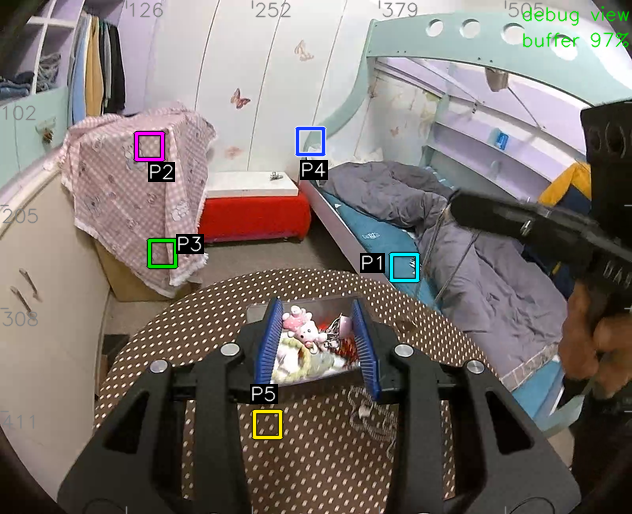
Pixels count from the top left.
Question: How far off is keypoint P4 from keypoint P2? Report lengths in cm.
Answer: 112.8

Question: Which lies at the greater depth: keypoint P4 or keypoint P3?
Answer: keypoint P4

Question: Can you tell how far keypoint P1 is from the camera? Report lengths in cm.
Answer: 96.2

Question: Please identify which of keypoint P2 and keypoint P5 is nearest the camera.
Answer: keypoint P5

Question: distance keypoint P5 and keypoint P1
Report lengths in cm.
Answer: 87.2

